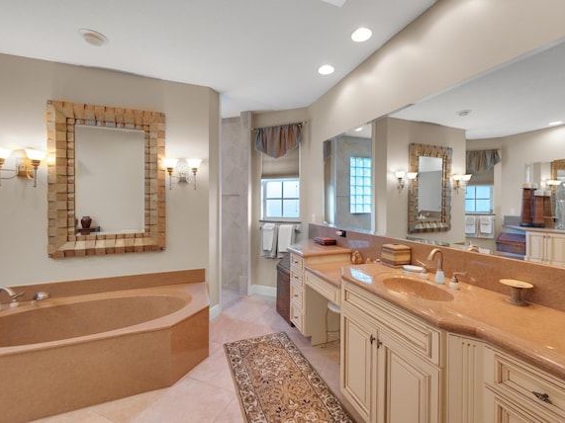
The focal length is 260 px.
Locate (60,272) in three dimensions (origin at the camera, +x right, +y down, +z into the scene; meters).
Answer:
(-2.12, 0.58, 2.61)

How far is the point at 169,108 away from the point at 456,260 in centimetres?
304

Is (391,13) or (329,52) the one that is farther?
(329,52)

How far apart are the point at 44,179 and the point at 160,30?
1.76 metres

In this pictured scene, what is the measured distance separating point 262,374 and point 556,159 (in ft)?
7.61

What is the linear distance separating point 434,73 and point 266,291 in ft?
10.8

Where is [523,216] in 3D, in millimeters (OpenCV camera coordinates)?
(1203, 27, 1227)

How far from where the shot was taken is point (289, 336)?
269cm

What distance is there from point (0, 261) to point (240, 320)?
228 centimetres

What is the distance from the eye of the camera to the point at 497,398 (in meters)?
0.85

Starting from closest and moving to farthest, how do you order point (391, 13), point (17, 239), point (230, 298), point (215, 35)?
1. point (391, 13)
2. point (215, 35)
3. point (17, 239)
4. point (230, 298)

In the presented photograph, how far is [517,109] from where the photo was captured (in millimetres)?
1269

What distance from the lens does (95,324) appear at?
255cm

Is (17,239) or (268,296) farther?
(268,296)

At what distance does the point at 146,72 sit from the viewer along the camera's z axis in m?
2.73

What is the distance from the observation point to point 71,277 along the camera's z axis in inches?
104

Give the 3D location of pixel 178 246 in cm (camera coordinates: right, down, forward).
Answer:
(-116, 40, 299)

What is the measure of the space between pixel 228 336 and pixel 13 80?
3.10m

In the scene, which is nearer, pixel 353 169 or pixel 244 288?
pixel 353 169

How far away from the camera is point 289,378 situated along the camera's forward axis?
205 cm

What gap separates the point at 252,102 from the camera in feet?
11.4

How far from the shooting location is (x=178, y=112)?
9.68ft

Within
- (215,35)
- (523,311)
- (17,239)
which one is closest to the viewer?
(523,311)
